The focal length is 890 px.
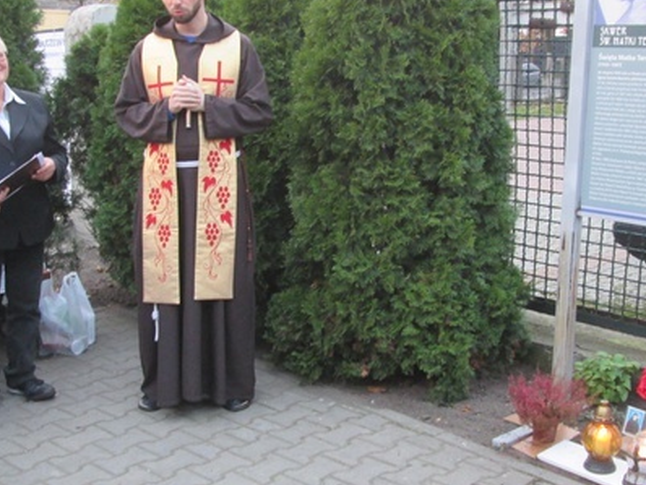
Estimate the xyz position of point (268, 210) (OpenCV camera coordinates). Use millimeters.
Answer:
(-318, -190, 5175)

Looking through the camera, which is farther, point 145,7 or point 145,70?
point 145,7

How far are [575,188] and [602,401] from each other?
96 centimetres

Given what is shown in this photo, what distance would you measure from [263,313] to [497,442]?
6.13ft

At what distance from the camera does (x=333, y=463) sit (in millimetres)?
3908

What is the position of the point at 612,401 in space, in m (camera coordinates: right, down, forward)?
(1.38, 0.76, 4.21)

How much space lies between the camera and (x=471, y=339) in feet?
14.7

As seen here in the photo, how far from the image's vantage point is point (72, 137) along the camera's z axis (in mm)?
6412

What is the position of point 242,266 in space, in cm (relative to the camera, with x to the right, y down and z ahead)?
(-40, 12, 442)

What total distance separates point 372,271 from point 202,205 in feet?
3.00

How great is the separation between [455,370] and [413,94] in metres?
1.41

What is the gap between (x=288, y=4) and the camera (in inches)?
205

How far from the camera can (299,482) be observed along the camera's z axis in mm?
3726

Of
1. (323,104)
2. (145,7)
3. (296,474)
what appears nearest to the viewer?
(296,474)

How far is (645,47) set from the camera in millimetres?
3744

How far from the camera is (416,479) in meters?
3.76

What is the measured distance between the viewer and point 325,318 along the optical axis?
468cm

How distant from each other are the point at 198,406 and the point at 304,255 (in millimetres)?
968

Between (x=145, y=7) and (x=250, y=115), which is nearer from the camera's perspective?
(x=250, y=115)

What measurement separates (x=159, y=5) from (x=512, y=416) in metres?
3.24

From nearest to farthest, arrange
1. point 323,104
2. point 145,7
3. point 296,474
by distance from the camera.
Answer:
point 296,474
point 323,104
point 145,7

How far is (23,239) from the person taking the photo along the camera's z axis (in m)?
4.47
